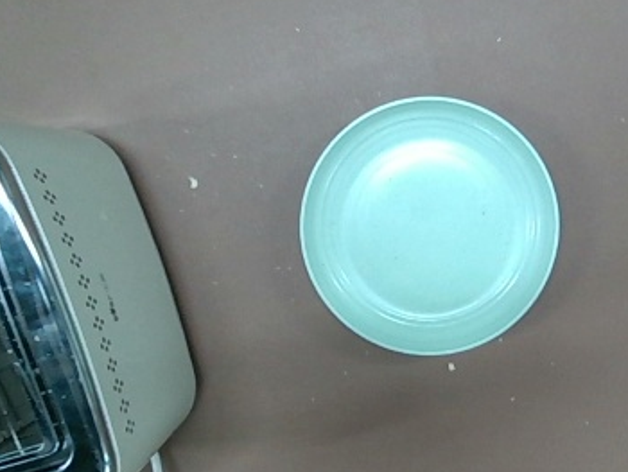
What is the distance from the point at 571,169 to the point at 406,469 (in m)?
0.283

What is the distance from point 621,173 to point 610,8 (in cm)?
12.8

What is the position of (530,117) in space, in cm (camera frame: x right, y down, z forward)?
(17.0, -9.3, 53.3)

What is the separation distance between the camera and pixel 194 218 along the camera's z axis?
57.4 centimetres

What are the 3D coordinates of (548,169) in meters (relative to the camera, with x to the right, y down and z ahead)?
(0.186, -0.053, 0.535)

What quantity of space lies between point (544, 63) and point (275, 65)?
21.0cm

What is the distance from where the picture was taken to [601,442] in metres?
0.551

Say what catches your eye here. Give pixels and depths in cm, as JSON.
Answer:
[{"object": "mint-green plate", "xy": [427, 227], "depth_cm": 54.4}, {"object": "toaster", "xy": [106, 304], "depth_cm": 45.3}]

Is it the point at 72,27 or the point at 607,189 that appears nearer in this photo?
the point at 607,189

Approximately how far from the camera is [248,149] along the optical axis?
0.563 metres

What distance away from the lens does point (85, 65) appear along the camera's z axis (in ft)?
1.879

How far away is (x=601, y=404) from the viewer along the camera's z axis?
1.797ft

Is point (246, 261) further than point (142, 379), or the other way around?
point (246, 261)

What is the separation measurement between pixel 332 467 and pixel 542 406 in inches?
7.20

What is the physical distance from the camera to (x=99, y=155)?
0.530m

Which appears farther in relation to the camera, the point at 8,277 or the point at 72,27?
the point at 72,27

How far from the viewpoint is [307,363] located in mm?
575

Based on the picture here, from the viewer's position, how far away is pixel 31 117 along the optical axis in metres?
0.582
